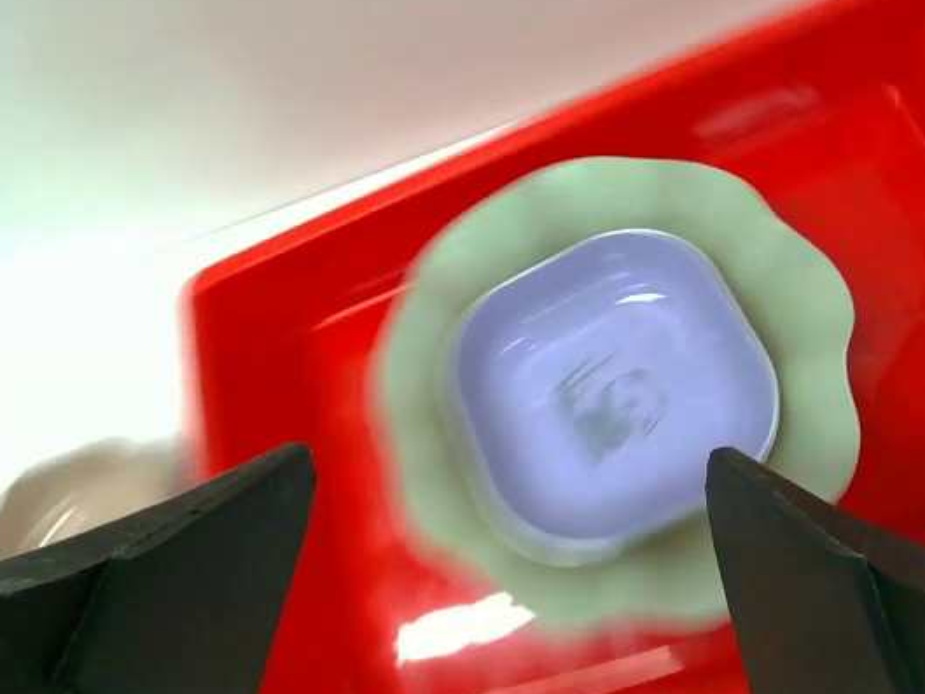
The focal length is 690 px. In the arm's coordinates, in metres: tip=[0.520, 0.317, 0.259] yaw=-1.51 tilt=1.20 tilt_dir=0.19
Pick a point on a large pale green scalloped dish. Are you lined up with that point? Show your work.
Large pale green scalloped dish: pixel (780, 275)
Going straight down, the gripper lands at: (645, 528)
Gap right in the image ~ 0.068 m
Gap up in the image ~ 0.110 m
Image right, in the arm's axes = (cos(yaw), sin(yaw)) = (cos(-1.51), sin(-1.51)) = (0.061, -0.998)
Image up, in the arm's axes = (-sin(yaw), cos(yaw)) = (0.998, 0.061)
Move = gap right * image right + gap up * image up = 0.068 * (0.061, -0.998) + 0.110 * (0.998, 0.061) = (0.114, -0.061) m
New position = tip + move = (0.520, 0.317) + (0.114, -0.061) = (0.634, 0.256) m
Length of the move = sqrt(0.114**2 + (-0.061)**2) = 0.129 m
Lined up (within 0.02 m)? 0.129 >= 0.02, so no
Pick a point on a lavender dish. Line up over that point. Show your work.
Lavender dish: pixel (614, 399)
Going straight down, the gripper lands at: (645, 528)
Gap right in the image ~ -0.018 m
Gap up in the image ~ 0.068 m
Image right, in the arm's axes = (cos(yaw), sin(yaw)) = (cos(-1.51), sin(-1.51)) = (0.061, -0.998)
Image up, in the arm's axes = (-sin(yaw), cos(yaw)) = (0.998, 0.061)
Move = gap right * image right + gap up * image up = -0.018 * (0.061, -0.998) + 0.068 * (0.998, 0.061) = (0.067, 0.022) m
New position = tip + move = (0.520, 0.317) + (0.067, 0.022) = (0.587, 0.339) m
Length of the move = sqrt(0.067**2 + 0.022**2) = 0.071 m
Lined up before the move (within 0.02 m)? 0.071 >= 0.02, so no
